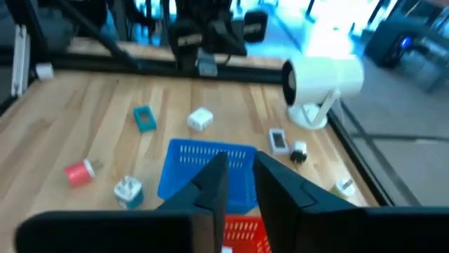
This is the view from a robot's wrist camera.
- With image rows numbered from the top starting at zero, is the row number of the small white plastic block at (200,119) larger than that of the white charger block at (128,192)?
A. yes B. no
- B.
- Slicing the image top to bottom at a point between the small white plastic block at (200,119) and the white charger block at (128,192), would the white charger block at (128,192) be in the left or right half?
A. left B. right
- A.
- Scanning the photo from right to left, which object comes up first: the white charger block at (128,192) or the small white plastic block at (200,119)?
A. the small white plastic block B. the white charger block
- A.
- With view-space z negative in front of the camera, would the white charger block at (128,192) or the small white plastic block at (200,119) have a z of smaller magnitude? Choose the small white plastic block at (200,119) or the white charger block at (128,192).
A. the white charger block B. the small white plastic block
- A.
